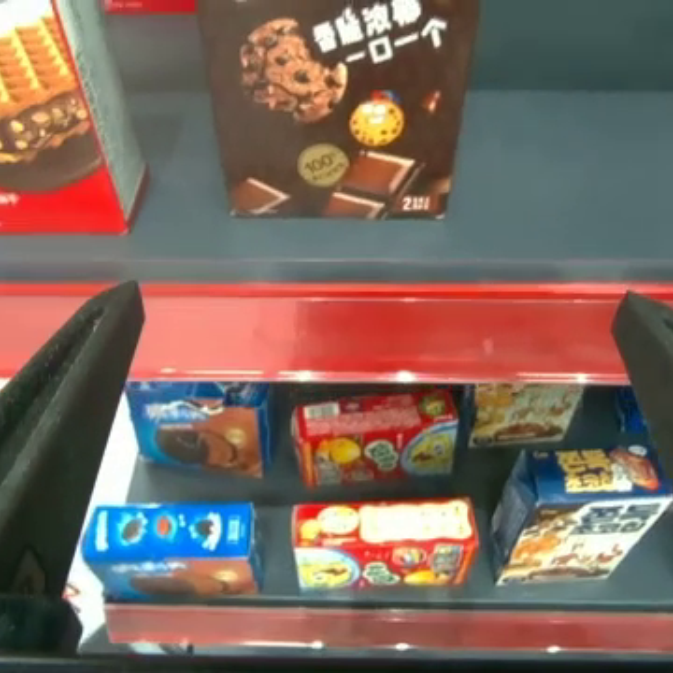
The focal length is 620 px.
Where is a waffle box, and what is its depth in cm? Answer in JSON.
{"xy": [335, 71], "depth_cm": 17.9}
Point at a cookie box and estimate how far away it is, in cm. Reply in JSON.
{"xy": [369, 544], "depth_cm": 42.0}
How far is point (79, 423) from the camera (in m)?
0.096
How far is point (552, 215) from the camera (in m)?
0.219
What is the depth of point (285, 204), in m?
0.215
